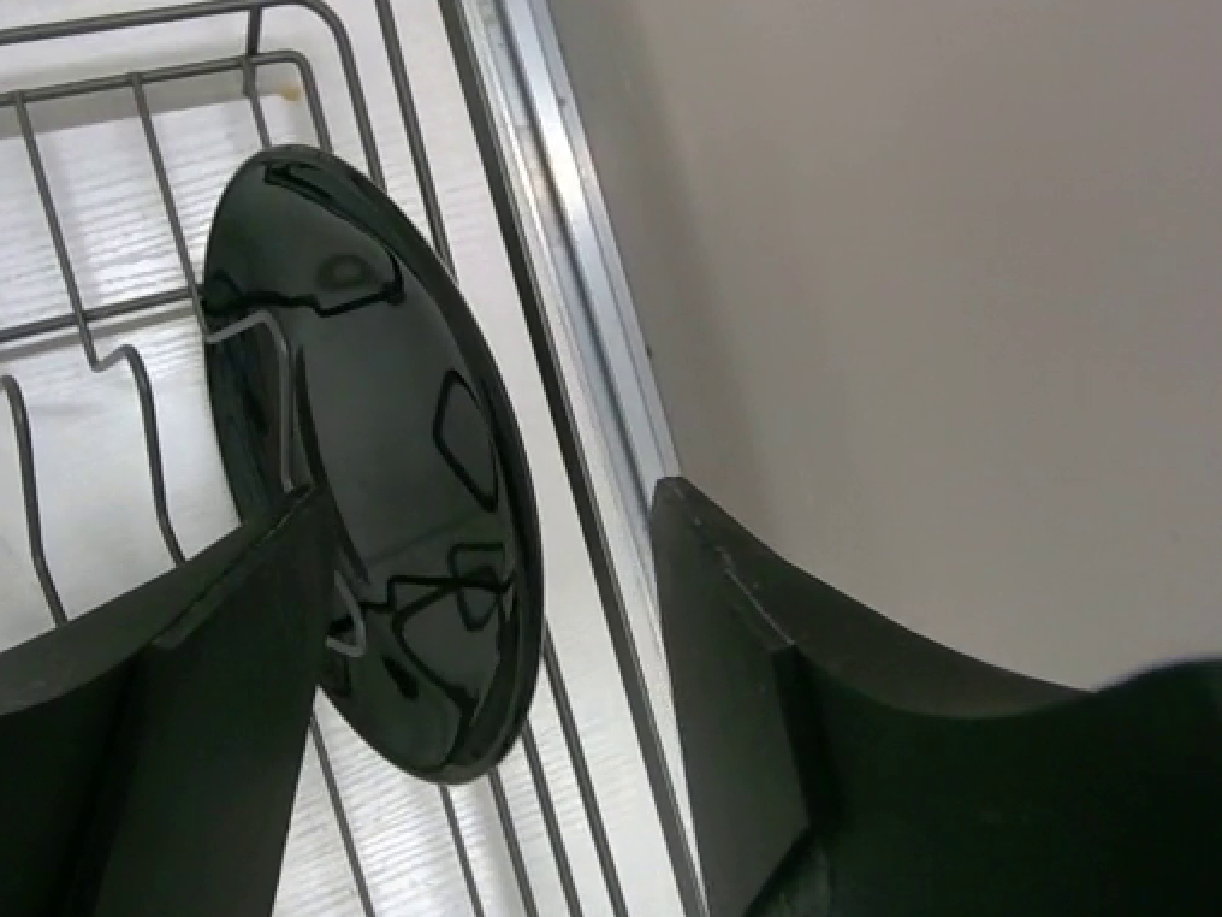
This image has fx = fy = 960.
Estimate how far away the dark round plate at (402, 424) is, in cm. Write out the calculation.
Real size: about 13.6 cm
Opposite edges: (264, 150), (485, 769)
Size in pixels = sqrt((485 - 264)^2 + (769 - 150)^2) = 657 px
Distance = focal length * real size / size in pixels = 960 * 13.6 / 657 = 19.9 cm
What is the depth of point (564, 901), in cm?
32.0
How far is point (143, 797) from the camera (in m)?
0.08
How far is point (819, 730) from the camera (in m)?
0.07
